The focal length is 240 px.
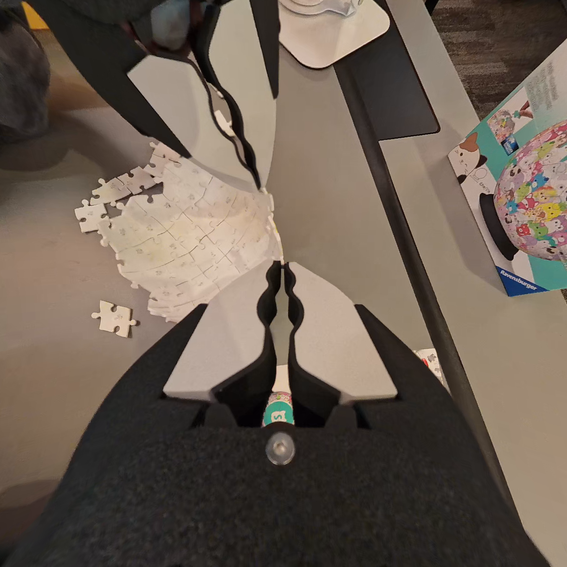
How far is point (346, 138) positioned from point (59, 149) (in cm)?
32.3

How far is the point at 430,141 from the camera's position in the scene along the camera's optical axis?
12.20 inches

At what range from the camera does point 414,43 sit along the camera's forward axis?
34.6 centimetres

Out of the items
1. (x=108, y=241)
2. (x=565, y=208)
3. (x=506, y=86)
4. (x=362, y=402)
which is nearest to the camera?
(x=362, y=402)

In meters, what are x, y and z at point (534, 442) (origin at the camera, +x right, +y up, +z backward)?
(0.252, -0.160, -0.239)

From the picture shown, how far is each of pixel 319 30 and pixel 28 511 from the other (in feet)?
1.967

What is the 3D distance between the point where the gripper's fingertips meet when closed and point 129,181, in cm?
22.0

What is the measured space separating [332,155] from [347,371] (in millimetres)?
289

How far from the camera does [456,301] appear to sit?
26.5 centimetres

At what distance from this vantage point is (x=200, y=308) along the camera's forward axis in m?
0.091

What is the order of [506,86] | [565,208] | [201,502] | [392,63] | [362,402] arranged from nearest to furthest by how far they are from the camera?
[201,502] → [362,402] → [565,208] → [392,63] → [506,86]

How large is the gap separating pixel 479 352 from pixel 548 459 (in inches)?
4.57

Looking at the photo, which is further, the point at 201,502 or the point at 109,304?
the point at 109,304

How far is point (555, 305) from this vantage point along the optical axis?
0.905 ft

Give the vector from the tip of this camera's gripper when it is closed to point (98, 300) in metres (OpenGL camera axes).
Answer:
(-0.175, -0.027, -0.082)

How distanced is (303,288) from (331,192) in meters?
0.212

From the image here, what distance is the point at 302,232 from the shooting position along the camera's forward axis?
0.264 metres

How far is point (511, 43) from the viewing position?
140.5 centimetres

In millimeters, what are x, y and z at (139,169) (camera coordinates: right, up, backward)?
(-156, 123, -257)

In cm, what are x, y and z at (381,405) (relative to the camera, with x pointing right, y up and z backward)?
(2.5, -3.1, -6.1)

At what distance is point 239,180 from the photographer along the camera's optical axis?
6.25 inches

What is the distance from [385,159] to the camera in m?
0.297

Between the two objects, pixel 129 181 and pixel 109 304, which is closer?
pixel 109 304

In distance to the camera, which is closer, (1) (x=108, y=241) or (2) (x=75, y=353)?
(1) (x=108, y=241)

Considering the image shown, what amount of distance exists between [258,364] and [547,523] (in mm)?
359

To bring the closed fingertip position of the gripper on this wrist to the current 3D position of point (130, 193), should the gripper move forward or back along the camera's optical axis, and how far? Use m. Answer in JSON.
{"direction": "forward", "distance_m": 0.108}

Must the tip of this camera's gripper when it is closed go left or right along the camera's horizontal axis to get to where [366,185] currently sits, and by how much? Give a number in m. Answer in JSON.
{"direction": "right", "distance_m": 0.100}
